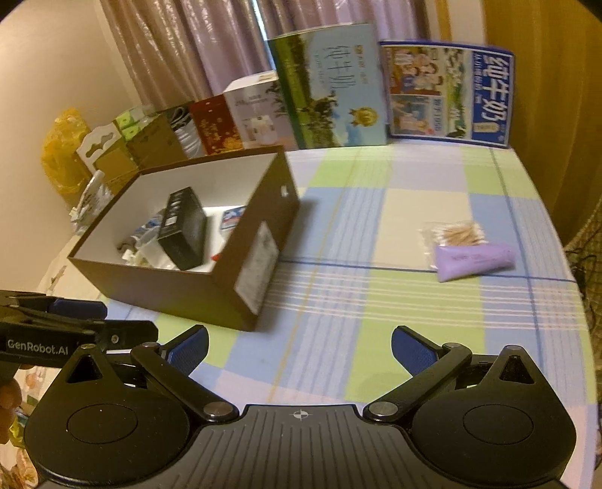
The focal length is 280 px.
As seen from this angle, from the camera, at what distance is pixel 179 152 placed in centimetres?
136.2

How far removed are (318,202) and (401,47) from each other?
1.182 feet

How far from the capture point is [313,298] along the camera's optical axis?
351 mm

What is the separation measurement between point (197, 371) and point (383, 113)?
560 mm

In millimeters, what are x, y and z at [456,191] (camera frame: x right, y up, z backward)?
(264, 114, -418)

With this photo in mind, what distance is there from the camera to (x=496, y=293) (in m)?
0.287

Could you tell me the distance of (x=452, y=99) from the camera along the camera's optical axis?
0.447 metres

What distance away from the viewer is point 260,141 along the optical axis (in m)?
0.623

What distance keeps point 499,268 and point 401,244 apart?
143mm

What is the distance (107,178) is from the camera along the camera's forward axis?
3.446ft

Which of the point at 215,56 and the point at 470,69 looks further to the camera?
the point at 215,56

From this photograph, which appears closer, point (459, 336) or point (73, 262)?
point (459, 336)

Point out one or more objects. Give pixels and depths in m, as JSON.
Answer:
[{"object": "open brown box", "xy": [180, 289], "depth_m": 0.296}, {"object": "purple tube", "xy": [474, 259], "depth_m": 0.303}, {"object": "black carton", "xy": [184, 229], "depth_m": 0.396}]

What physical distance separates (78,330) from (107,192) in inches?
48.16

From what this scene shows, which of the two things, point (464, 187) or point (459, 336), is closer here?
point (459, 336)

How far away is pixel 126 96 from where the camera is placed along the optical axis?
4.720 feet

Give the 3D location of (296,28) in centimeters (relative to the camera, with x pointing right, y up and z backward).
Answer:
(-2.8, 115.9, -105.8)

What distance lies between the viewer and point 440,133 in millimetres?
516
